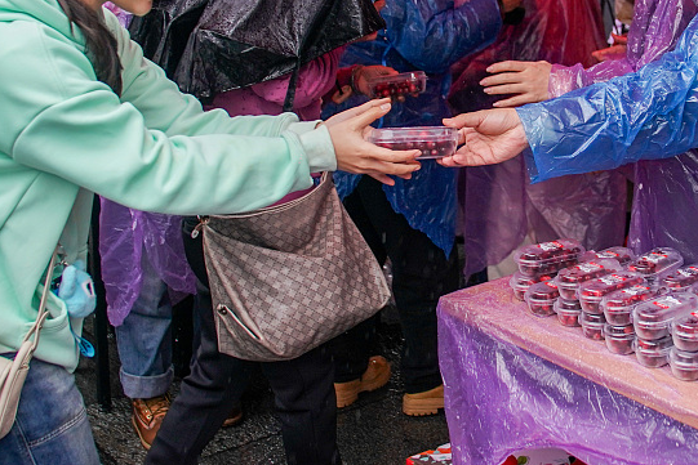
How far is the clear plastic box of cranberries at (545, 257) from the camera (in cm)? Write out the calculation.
Edge pixels: (517, 265), (584, 250)
Actual span ≈ 16.2 cm
Span in pixels = √((584 − 517)² + (265 − 250)²) = 69 px
Focal length ≈ 970 px
Distance = focal length × actual span ÷ span in pixels = 970 × 16.2 ÷ 69 = 227.7 cm
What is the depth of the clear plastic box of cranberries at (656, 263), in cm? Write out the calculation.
Edge pixels: (633, 271), (677, 251)
Actual span ≈ 11.3 cm
Span in pixels = √((677 − 633)² + (271 − 251)²) = 48 px
Distance = focal length × actual span ÷ span in pixels = 970 × 11.3 ÷ 48 = 228.4 cm
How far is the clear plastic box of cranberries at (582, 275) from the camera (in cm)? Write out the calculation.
Edge pixels: (560, 297), (615, 258)
Actual span ≈ 14.6 cm
Span in pixels = √((615 − 560)² + (297 − 258)²) = 67 px
Distance = focal length × actual span ÷ span in pixels = 970 × 14.6 ÷ 67 = 211.4 cm
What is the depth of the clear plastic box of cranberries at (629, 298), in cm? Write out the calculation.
Edge pixels: (601, 307), (657, 292)
Actual span ≈ 11.5 cm
Span in pixels = √((657 − 601)² + (307 − 292)²) = 58 px
Distance = focal length × actual span ÷ span in pixels = 970 × 11.5 ÷ 58 = 192.3 cm
